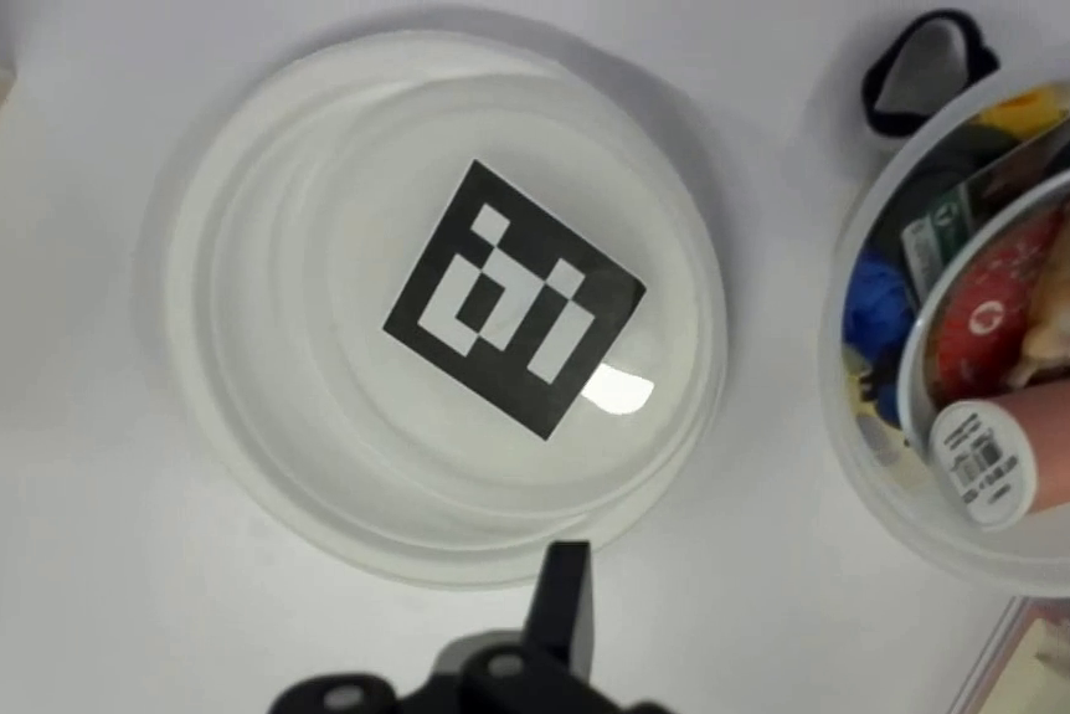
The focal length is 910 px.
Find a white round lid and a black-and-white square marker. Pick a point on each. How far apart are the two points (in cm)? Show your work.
White round lid: pixel (266, 371), depth ≈ 25.5 cm
Black-and-white square marker: pixel (513, 297), depth ≈ 24.3 cm
Offset across the image ≈ 7.3 cm
Depth offset = 25.5 - 24.3 = 1.2 cm
Straight-line distance = √(offset across the image² + depth offset²) = √(7.3² + 1.2²) = 7.4 cm
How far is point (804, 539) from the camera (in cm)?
28.4
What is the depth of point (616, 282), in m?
0.237
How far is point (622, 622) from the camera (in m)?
0.294
